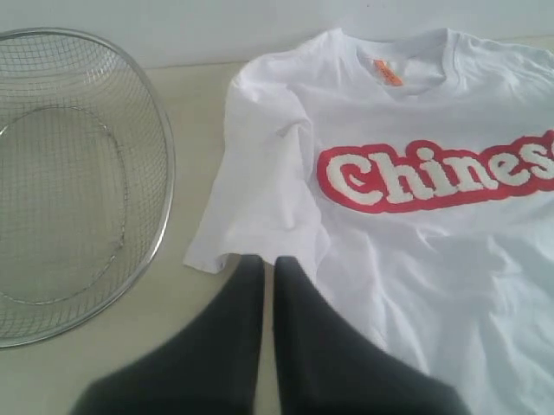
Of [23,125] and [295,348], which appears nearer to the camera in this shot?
[295,348]

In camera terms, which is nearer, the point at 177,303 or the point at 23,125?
the point at 177,303

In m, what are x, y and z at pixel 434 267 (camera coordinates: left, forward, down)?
(-0.139, 0.371, 0.069)

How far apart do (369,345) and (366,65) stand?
497mm

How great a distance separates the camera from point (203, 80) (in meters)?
0.50

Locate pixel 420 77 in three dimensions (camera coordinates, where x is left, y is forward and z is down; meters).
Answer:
(-0.176, 0.518, -0.135)

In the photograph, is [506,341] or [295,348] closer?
[295,348]

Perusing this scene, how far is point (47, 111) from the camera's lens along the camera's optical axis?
0.44 metres

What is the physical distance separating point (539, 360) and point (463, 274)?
0.08 meters

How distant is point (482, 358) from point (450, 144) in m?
0.22

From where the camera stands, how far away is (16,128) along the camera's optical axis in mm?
426

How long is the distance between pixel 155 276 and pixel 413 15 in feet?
1.42

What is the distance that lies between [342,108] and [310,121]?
0.04 m

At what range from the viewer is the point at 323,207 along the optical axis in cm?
39.8

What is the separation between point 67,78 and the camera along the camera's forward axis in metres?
0.43

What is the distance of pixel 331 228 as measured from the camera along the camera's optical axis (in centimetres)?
38.5

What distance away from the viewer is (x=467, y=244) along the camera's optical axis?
0.39 m

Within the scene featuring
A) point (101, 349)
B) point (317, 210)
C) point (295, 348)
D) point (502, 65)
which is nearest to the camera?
point (295, 348)

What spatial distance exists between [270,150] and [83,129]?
0.620ft

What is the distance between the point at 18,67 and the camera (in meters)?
0.42

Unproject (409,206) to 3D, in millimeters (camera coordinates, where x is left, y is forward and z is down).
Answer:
(-129, 412, 17)

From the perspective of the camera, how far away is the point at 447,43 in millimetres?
533

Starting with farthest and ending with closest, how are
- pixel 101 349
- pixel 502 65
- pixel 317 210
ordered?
1. pixel 502 65
2. pixel 317 210
3. pixel 101 349
